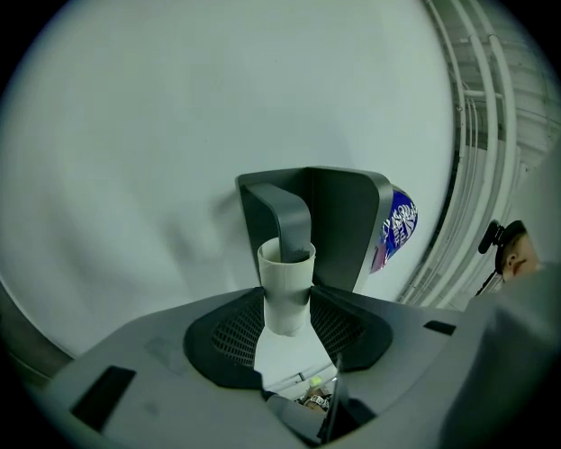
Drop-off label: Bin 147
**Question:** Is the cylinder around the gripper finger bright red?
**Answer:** No, it's white.

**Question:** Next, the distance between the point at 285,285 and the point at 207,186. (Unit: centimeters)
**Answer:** 11.3 centimeters

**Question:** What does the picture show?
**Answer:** A fisheye view from a gripper shows a white cup-like cylinder around a dark grey finger, with a pale surface behind and a person's head at the right.

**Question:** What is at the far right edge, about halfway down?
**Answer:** It is part of a person's head, with something black on it.

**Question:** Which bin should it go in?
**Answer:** Bin 147

